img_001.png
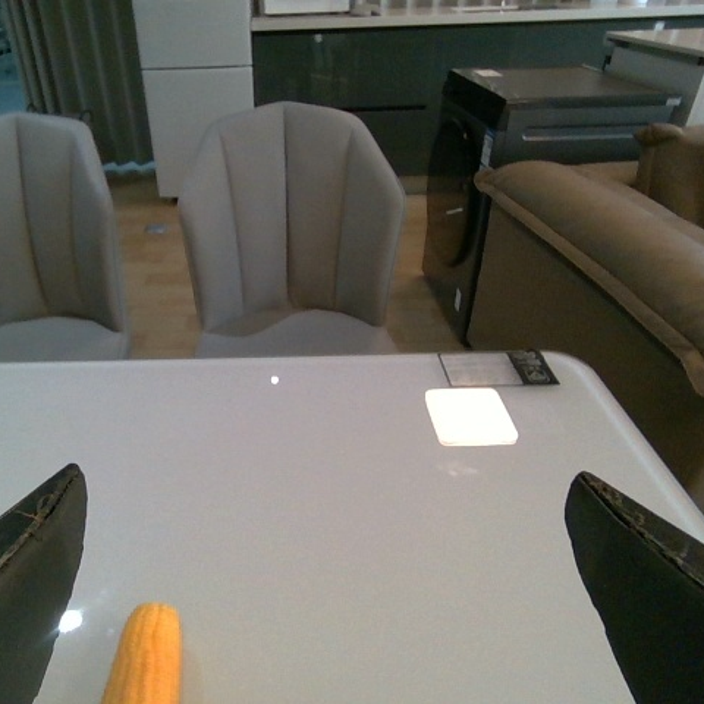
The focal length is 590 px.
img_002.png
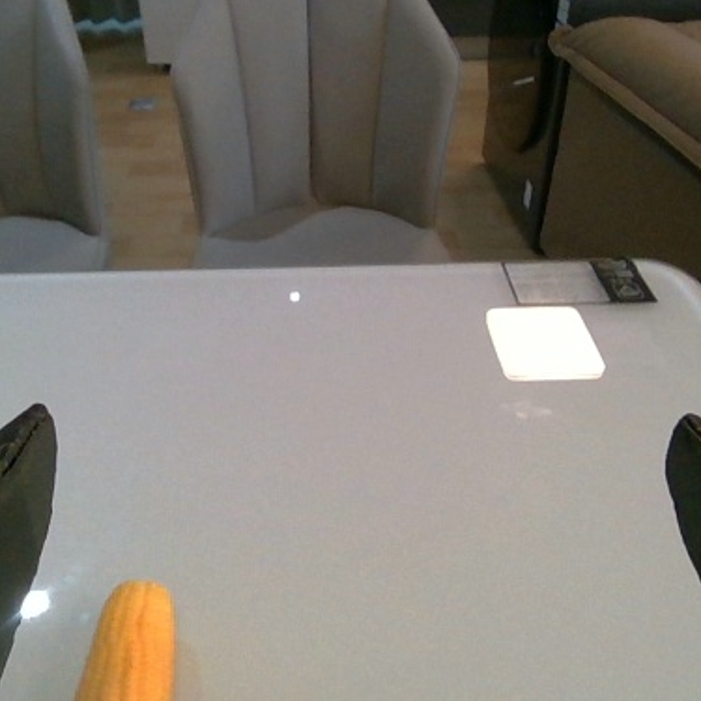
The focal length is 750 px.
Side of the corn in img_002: left.
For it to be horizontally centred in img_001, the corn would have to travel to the right.
